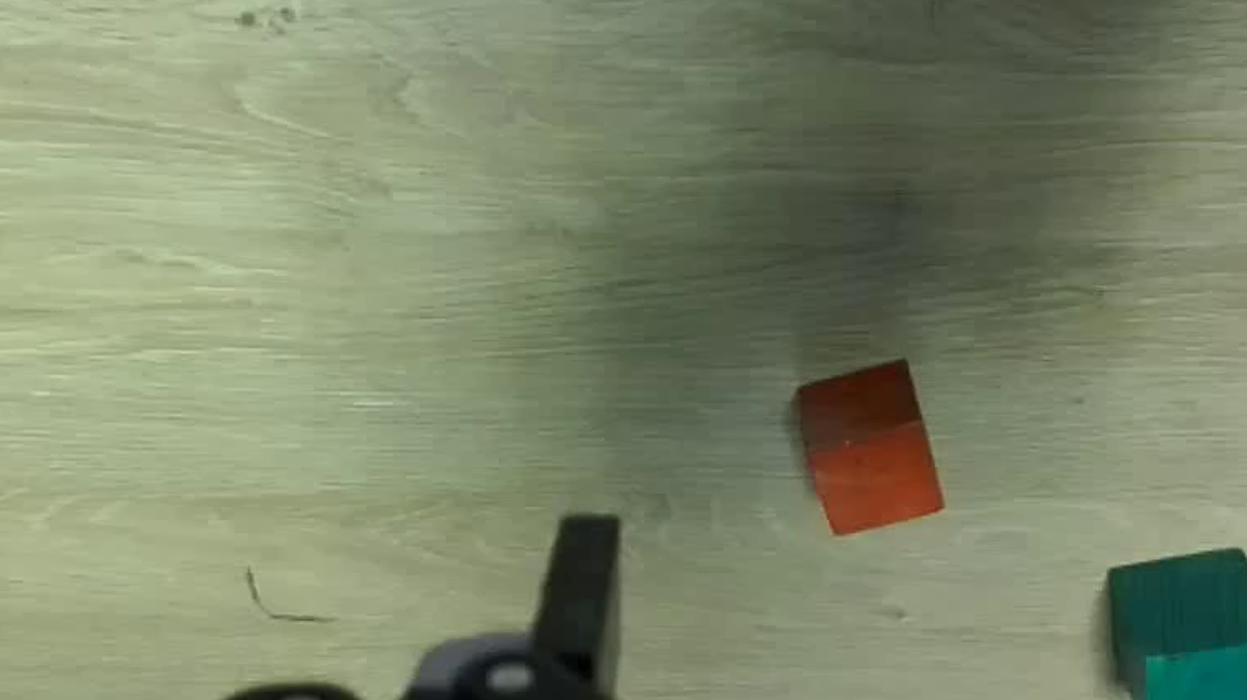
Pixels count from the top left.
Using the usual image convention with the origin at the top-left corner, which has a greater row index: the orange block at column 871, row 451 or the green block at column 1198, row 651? The green block.
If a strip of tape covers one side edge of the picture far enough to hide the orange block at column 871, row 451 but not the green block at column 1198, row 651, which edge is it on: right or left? Left.
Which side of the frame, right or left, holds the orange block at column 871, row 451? Right.
